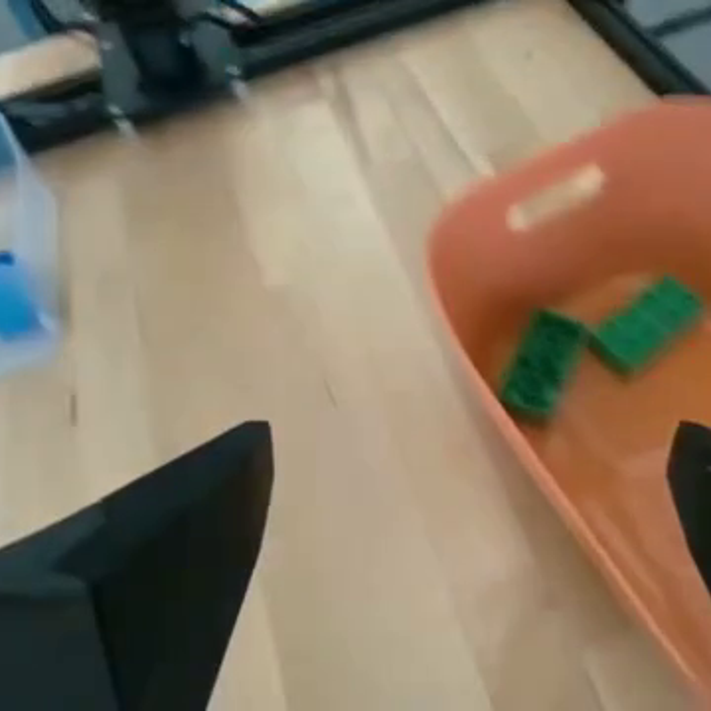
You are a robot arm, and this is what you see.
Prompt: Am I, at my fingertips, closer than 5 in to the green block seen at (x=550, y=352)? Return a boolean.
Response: false

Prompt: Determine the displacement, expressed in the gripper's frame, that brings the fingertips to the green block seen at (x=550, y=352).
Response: 2.7 in right, 2.9 in down and 9.7 in forward

